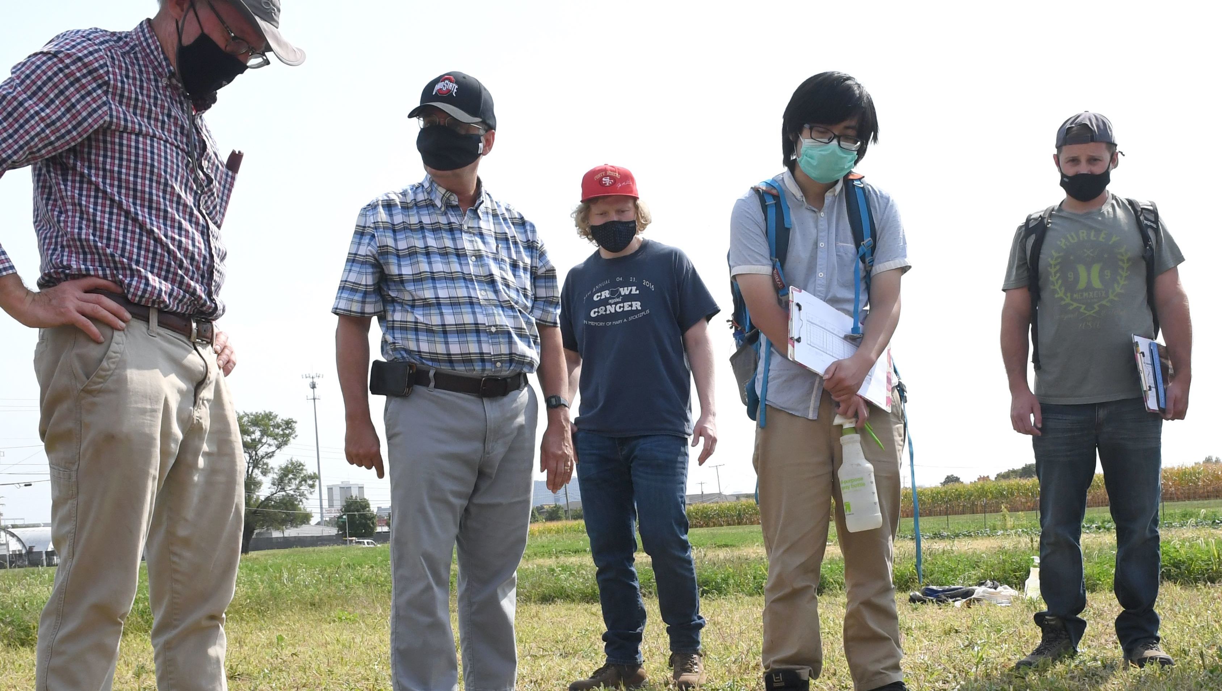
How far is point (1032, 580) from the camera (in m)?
7.137
